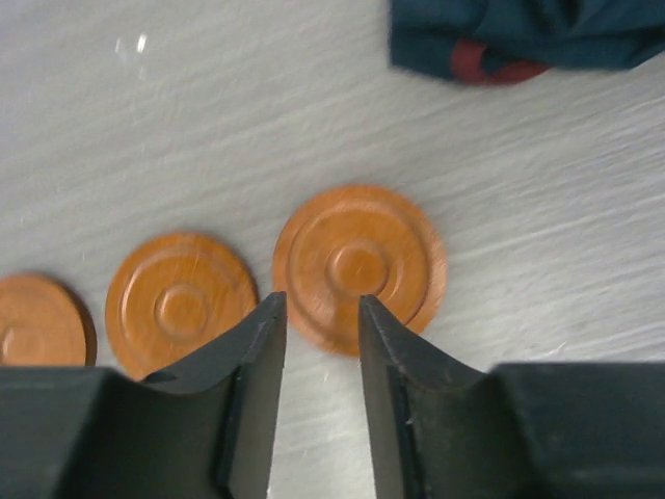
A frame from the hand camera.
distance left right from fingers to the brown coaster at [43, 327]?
8.0 in left
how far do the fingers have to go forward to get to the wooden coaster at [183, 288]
3.1 in
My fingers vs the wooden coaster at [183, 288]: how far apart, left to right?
3.8 in left
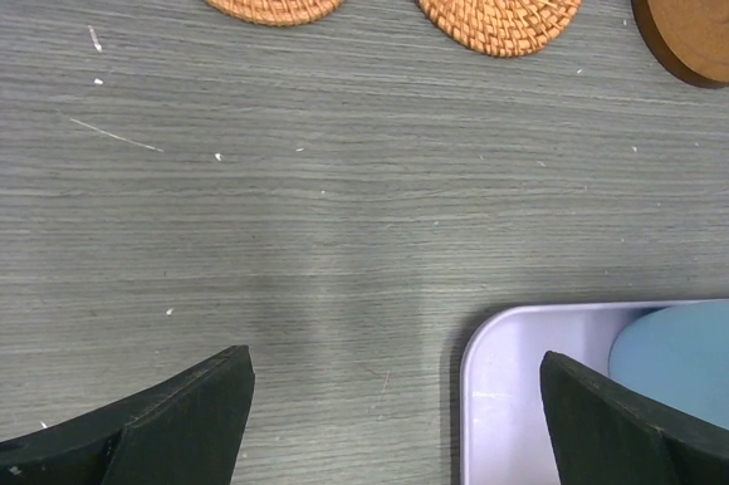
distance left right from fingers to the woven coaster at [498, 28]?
2.0 in right
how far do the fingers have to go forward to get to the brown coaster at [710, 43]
8.3 in
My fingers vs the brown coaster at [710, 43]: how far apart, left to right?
7.0 in right
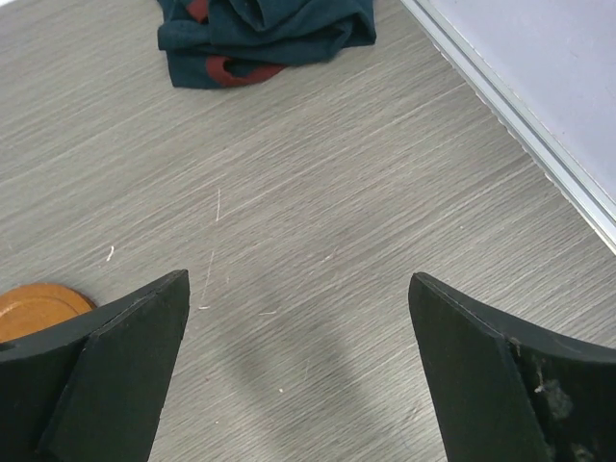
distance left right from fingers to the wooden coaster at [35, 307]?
7.7 in left
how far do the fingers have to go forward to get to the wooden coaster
2.1 in
